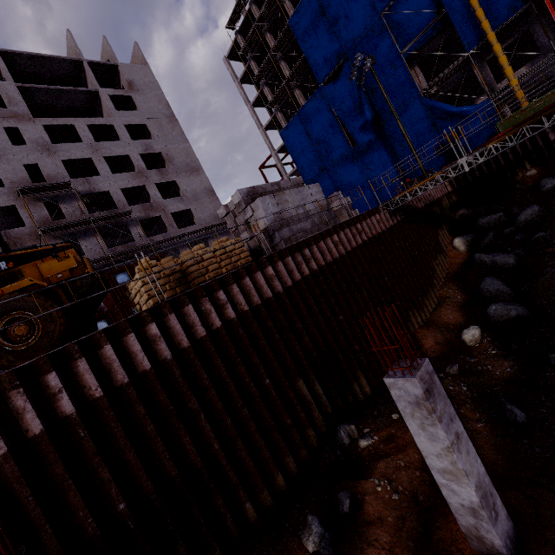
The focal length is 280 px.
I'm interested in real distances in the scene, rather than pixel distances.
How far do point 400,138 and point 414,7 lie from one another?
401 inches

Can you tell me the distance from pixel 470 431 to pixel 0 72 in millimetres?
47979

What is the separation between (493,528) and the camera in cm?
452

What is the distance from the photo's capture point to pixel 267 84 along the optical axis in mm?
39125

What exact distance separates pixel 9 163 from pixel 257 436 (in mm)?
33843

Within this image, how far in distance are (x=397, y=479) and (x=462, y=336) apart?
7.34m

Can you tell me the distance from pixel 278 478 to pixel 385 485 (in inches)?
105

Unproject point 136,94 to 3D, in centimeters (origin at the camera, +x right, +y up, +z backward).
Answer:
(-1804, 2337, -3553)

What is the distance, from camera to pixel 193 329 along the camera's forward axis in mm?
7199

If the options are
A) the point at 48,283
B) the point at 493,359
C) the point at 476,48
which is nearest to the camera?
the point at 48,283

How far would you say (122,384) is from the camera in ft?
19.4

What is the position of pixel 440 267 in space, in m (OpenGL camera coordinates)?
(9.95, 0.61, -16.89)

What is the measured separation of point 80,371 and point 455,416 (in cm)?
713

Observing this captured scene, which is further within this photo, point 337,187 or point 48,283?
point 337,187

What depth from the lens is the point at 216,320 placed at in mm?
7523

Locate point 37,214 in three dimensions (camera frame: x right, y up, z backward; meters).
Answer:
(-22.29, 5.84, -25.80)

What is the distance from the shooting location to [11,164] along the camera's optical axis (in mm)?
25766

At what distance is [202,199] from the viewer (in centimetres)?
3672

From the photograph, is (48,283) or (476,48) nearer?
(48,283)

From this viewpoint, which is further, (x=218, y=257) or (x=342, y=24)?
(x=342, y=24)

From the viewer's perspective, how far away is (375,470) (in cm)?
665

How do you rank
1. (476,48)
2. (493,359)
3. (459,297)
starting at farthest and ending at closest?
(476,48) > (459,297) > (493,359)

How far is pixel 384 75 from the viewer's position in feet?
88.6
